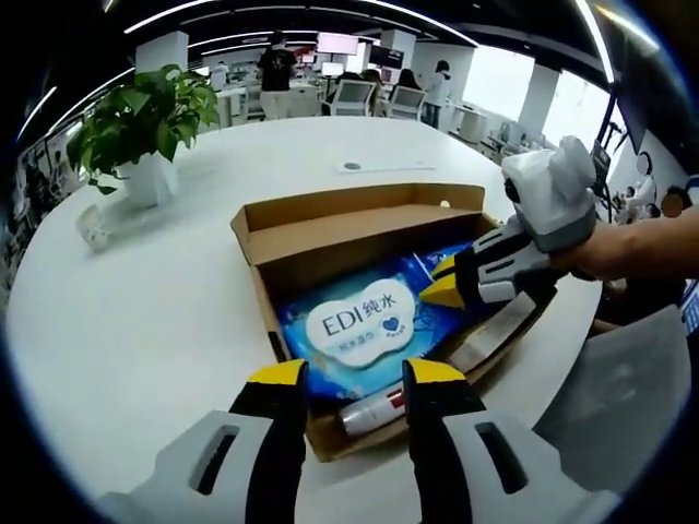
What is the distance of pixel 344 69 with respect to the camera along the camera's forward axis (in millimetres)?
2549

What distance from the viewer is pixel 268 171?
46.6 cm

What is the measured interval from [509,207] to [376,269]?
491 mm

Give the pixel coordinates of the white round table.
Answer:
(153, 317)

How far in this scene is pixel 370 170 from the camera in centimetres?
51.6

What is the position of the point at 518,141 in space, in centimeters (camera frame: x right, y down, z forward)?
(288.9, -214.0, 301.5)

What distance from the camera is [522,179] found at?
0.123 meters

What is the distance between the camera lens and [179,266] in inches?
10.33

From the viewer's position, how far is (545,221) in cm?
12.0

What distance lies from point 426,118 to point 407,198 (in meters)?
3.656

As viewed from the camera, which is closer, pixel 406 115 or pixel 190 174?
pixel 190 174

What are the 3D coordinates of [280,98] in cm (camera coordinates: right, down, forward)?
(-90.5, -187.5, 209.9)

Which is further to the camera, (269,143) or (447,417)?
(269,143)

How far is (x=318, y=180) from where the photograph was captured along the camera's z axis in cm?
45.4

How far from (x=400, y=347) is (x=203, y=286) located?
24.7 cm

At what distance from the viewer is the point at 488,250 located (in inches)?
7.65

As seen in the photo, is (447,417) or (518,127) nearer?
(447,417)

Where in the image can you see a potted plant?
(147,127)

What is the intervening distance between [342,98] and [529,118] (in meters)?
3.939

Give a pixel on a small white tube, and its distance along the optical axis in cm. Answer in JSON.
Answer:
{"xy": [371, 412], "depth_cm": 15.5}
